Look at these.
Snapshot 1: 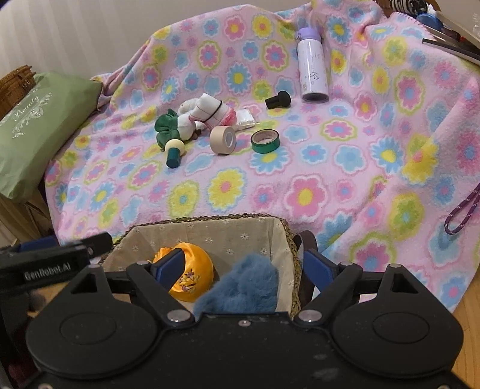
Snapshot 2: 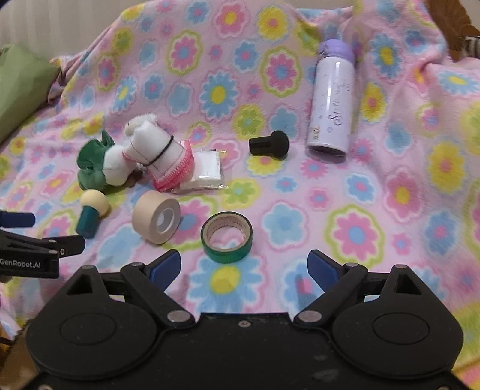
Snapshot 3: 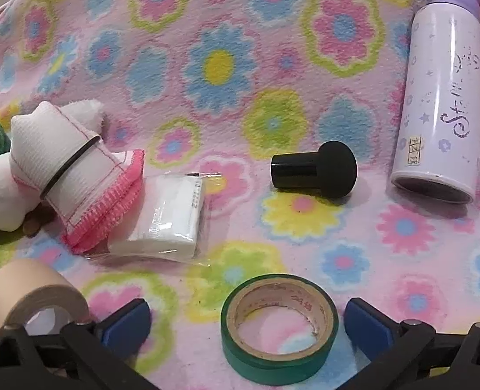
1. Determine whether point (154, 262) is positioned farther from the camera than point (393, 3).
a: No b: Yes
a
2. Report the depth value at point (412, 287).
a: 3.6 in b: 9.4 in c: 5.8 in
c
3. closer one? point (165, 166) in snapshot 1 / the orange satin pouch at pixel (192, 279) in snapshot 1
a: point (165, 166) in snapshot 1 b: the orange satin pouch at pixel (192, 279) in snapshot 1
b
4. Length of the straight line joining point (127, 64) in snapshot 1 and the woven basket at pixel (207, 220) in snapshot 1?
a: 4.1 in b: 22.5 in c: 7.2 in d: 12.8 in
b
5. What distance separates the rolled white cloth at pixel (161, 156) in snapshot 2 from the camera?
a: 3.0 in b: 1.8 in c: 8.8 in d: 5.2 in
c
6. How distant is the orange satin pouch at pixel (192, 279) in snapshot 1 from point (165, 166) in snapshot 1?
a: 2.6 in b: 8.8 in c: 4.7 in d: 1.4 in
b
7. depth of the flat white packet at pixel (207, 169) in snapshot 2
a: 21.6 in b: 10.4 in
b
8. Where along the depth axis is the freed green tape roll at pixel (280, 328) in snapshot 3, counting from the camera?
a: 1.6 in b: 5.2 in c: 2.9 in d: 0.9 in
b
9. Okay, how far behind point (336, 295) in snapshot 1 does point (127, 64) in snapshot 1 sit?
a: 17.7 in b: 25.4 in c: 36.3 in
a
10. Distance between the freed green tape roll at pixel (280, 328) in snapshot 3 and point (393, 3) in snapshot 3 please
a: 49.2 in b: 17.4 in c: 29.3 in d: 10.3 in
d
